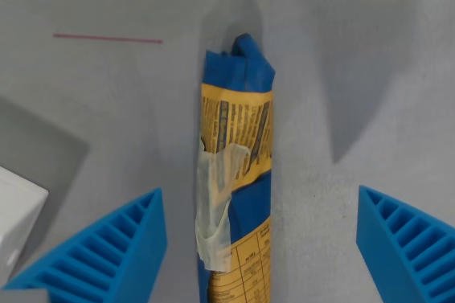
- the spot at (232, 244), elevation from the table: 0.03 meters
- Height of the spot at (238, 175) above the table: 0.03 meters
